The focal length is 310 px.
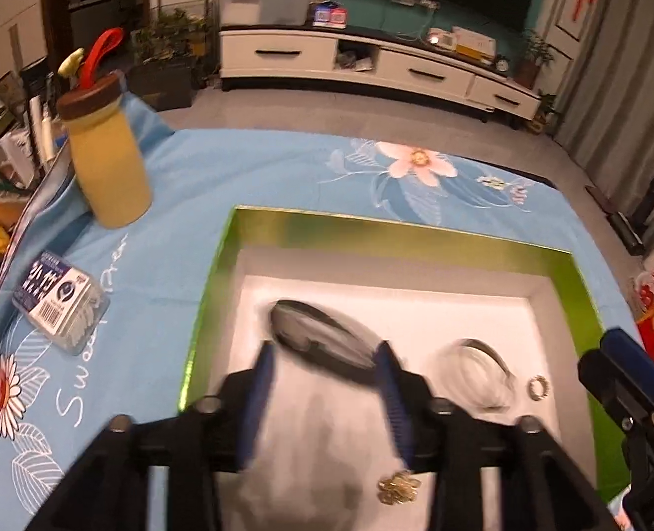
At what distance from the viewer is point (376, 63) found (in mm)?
1404

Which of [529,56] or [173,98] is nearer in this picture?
[173,98]

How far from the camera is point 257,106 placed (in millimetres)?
1371

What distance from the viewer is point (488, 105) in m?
1.58

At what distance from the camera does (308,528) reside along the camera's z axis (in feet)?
0.43

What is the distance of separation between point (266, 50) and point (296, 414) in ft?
5.44

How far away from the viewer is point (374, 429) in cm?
17.6

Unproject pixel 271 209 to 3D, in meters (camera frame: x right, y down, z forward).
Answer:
(-0.033, -0.034, 0.181)

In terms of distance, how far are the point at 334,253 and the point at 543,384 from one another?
0.21 m

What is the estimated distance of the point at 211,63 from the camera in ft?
4.53

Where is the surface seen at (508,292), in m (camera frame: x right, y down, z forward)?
(0.169, 0.024, 0.248)

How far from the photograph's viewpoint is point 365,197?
12.45 inches

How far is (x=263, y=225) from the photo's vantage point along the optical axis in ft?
0.62

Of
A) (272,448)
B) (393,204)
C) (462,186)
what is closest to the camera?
(272,448)

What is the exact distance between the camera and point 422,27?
1.42 metres

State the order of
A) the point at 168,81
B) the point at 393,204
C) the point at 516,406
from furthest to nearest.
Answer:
1. the point at 168,81
2. the point at 393,204
3. the point at 516,406

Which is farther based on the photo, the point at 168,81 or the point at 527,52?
the point at 527,52

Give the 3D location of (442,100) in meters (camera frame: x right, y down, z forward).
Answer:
(0.723, -1.040, 1.619)

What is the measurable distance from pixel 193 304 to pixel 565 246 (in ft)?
1.47

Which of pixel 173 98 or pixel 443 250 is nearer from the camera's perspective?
pixel 443 250

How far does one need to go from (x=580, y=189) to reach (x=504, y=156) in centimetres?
70.5

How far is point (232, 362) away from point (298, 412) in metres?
0.06

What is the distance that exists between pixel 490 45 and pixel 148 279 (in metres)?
2.32
